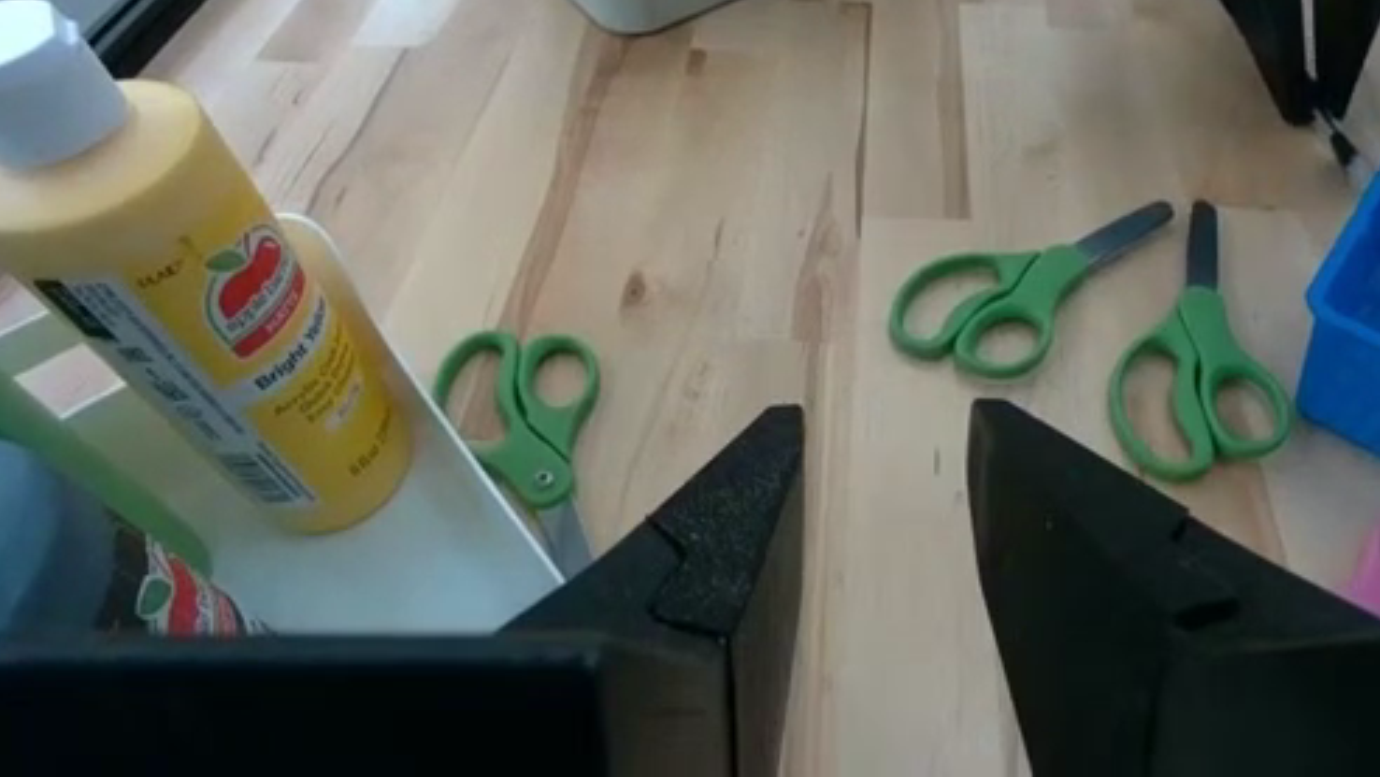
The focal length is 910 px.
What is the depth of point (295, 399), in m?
0.24
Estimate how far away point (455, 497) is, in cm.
28.4
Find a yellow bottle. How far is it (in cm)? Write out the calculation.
Location: (102, 192)
Opposite edges: (87, 337), (242, 171)
Apparent span = √((242 − 87)² + (337 − 171)²) = 227 px
Real span ≈ 4.7 cm
Distance from the camera = focal length × real span ÷ apparent span = 910 × 4.7 ÷ 227 = 18.8 cm
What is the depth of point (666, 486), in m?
0.29
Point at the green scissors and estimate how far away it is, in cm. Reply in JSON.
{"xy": [1193, 338], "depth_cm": 31.3}
